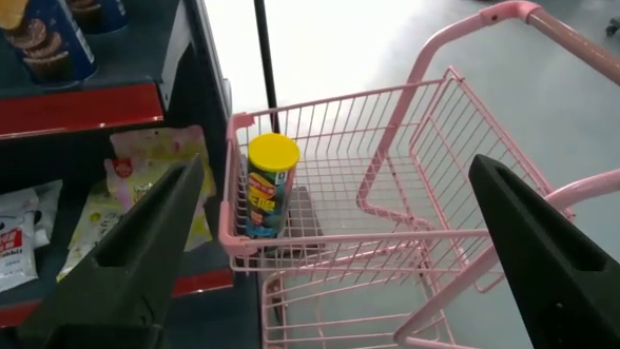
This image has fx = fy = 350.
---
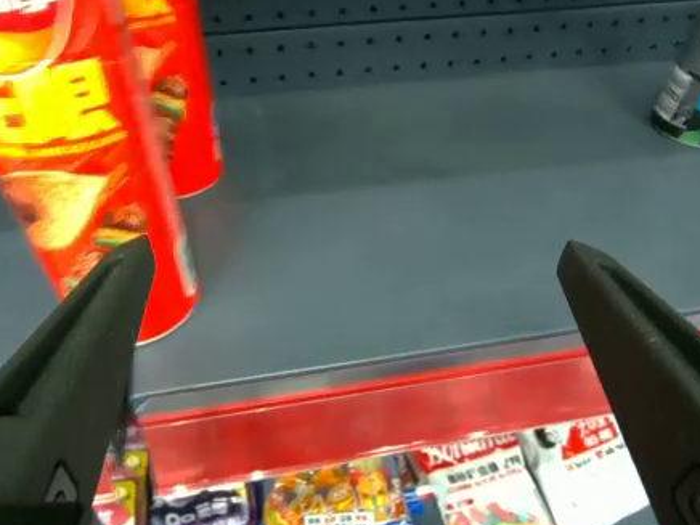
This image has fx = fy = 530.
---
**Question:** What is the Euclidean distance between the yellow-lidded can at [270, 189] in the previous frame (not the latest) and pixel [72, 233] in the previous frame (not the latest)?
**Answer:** Best guess: 55.9 cm.

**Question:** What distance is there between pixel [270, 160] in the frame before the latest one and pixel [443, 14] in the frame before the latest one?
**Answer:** Roughly 283.4 cm.

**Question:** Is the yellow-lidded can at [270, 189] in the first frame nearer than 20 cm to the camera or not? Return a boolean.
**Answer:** False

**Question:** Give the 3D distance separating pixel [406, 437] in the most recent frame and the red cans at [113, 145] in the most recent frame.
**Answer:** 18.5 cm or so.

